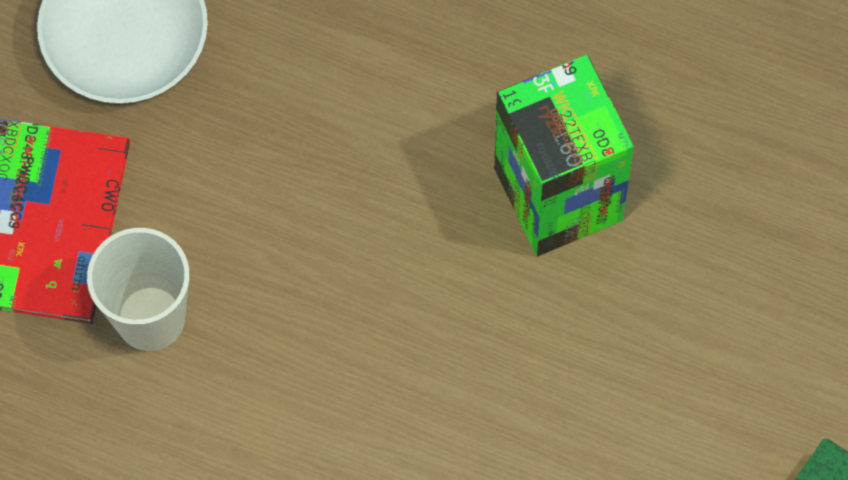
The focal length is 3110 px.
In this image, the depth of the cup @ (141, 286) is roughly 7 feet.
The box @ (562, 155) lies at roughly 6 feet from the camera.
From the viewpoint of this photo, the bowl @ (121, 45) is 7 feet away.
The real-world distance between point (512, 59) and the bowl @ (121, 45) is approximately 1 foot.
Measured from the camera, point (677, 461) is 7 feet away.
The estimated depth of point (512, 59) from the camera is 7 feet.
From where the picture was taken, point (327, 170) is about 7 feet away.
